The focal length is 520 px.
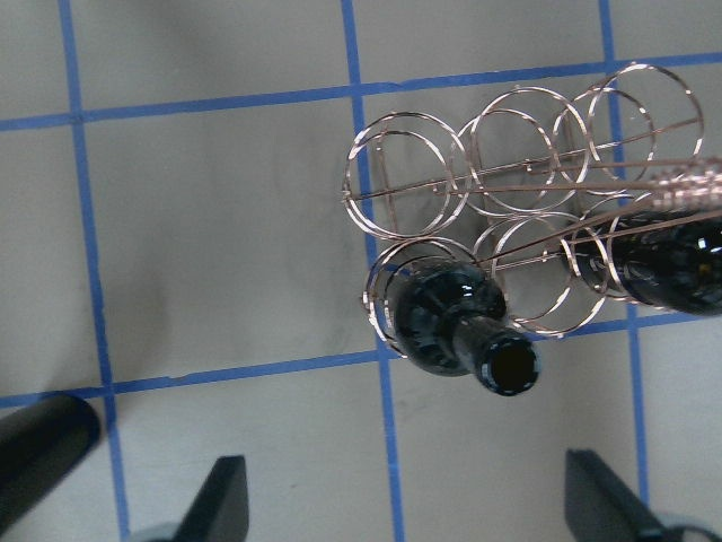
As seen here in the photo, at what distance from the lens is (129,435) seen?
464 millimetres

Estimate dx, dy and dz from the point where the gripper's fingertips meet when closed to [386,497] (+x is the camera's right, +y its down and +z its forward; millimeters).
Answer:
(7, 152, 323)

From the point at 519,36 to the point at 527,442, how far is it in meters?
0.37

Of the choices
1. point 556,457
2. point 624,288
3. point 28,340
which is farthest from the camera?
point 556,457

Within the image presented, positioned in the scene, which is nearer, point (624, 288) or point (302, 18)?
point (624, 288)

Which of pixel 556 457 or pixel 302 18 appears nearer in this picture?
pixel 302 18

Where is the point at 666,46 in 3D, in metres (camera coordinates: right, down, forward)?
(0.278, -0.206, 0.483)

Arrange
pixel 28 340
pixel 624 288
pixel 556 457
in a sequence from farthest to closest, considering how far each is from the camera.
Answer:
pixel 556 457, pixel 28 340, pixel 624 288

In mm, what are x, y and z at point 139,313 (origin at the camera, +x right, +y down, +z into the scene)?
(-202, 40, 461)

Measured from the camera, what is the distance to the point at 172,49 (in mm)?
453

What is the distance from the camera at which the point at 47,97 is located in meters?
0.45

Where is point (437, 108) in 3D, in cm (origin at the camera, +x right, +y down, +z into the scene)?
(6.3, -14.3, 47.1)

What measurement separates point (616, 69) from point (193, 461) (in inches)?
20.76

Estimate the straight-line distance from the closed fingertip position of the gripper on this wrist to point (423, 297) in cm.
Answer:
15.5

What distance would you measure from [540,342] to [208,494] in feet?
1.36

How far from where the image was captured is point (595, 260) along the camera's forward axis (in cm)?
41.3

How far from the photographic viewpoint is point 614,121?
0.48 m

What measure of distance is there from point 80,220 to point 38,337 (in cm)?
10.9

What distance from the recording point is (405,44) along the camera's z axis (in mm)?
467

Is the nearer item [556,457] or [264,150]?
[264,150]

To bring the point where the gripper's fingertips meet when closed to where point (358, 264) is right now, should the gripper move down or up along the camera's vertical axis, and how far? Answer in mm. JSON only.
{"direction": "up", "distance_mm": 63}

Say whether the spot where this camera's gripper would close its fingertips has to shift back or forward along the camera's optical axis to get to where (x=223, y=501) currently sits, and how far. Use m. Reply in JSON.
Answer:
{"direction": "back", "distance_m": 0.039}

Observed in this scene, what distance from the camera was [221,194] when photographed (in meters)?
0.46

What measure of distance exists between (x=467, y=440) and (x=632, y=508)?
0.39m

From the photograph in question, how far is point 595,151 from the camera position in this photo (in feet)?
1.57

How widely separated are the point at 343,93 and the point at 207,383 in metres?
0.29

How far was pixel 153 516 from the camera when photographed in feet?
1.54
